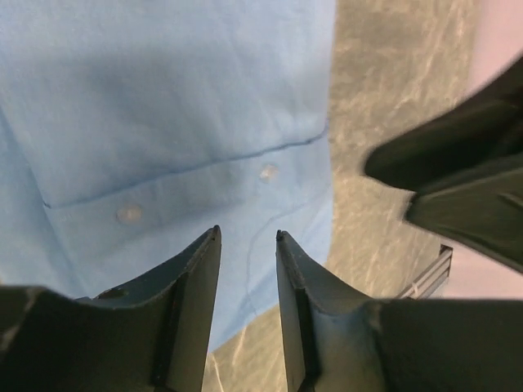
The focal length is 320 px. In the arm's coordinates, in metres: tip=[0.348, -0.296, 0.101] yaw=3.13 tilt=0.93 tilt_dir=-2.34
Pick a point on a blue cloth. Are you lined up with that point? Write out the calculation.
Blue cloth: at (162, 120)
Where the gripper would land if lowered straight down: (179, 206)
Error right in the picture ≈ -0.009 m
Error up in the picture ≈ 0.051 m
Picture right, in the arm's axes = (cos(yaw), sin(yaw)) = (cos(3.13), sin(3.13)) = (-1.000, 0.012)
Picture up, in the arm's axes = (-sin(yaw), cos(yaw)) = (-0.012, -1.000)
Move = error right × picture right + error up × picture up = -0.009 × (-1.000, 0.012) + 0.051 × (-0.012, -1.000) = (0.008, -0.051) m
Goal = tip + move = (0.348, -0.296) + (0.008, -0.051) = (0.356, -0.347) m
Length of the move = √(0.008² + (-0.051)²) = 0.052 m
Lined up (within 0.02 m)? 0.052 ≥ 0.02, so no
